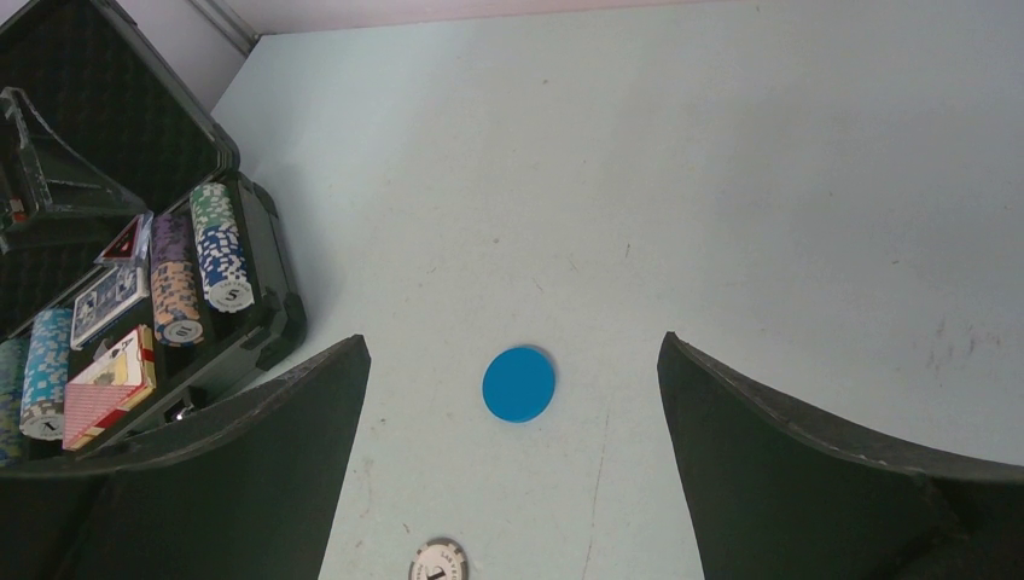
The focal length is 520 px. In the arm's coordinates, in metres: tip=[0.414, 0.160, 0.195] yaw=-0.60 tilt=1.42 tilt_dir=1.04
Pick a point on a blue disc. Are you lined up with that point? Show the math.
Blue disc: at (519, 383)
Spot straight below the gripper: (643, 463)
Error right in the image ≈ -0.074 m
Error up in the image ≈ 0.056 m
Image right, in the arm's axes = (cos(yaw), sin(yaw)) = (cos(-0.60), sin(-0.60)) = (0.825, -0.565)
Image up, in the arm's axes = (-sin(yaw), cos(yaw)) = (0.565, 0.825)
Move = error right × image right + error up × image up = -0.074 × (0.825, -0.565) + 0.056 × (0.565, 0.825) = (-0.029, 0.088) m
New position = tip + move = (0.414, 0.160) + (-0.029, 0.088) = (0.385, 0.248) m
Distance to move = √((-0.029)² + 0.088²) = 0.093 m
Lined up (within 0.02 m)? 0.093 ≥ 0.02, so no
